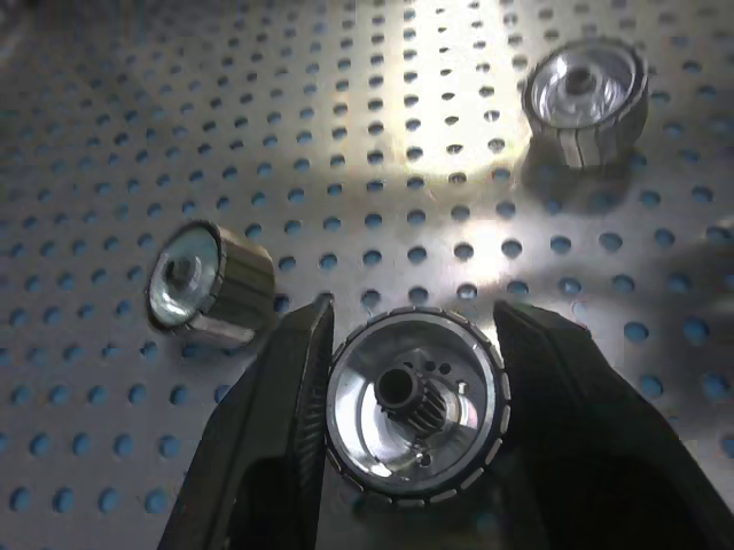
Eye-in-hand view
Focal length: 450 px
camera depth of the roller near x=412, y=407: 8.9 centimeters
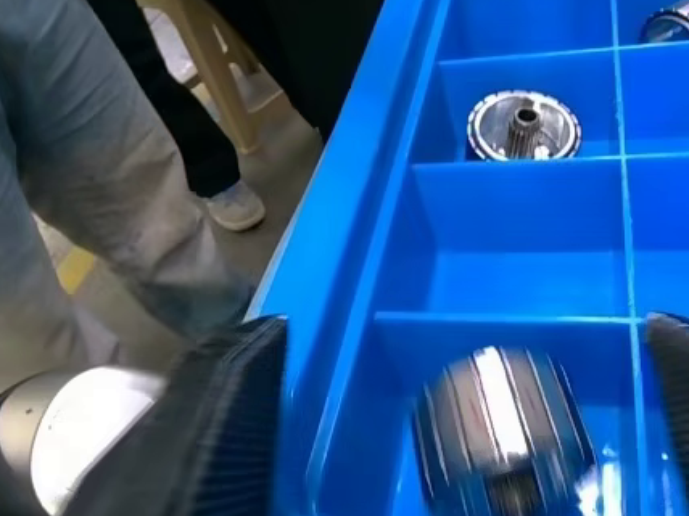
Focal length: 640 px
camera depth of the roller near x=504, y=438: 12.2 centimeters
